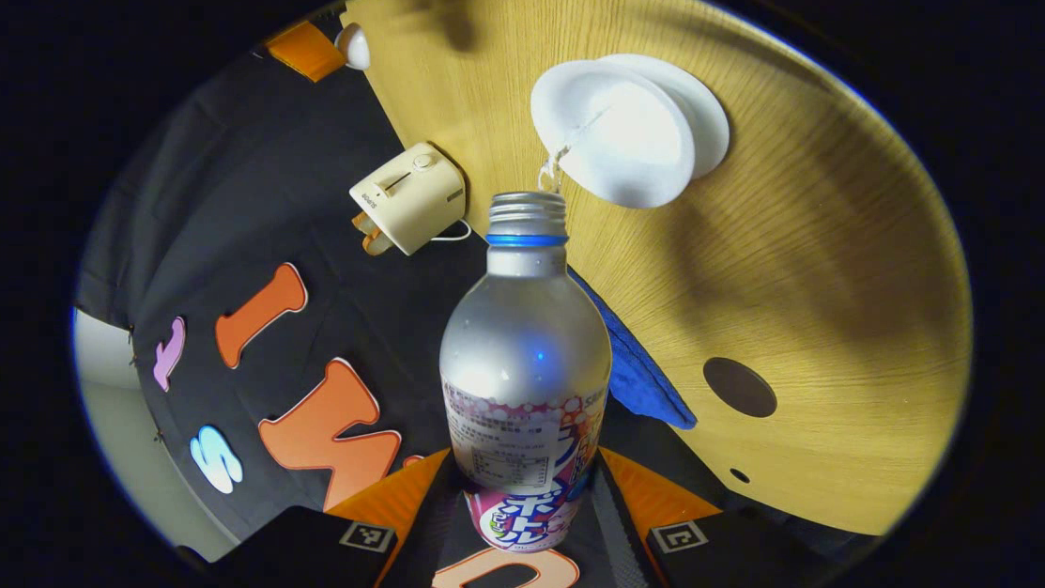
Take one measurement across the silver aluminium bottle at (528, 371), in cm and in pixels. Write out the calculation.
Actual span ~ 5.4 cm
Endpoints: (440, 371), (609, 371)
Span in the image = 609 - 440 = 169 px
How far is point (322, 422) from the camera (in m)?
0.434
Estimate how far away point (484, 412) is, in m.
0.087
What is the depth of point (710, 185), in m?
0.118
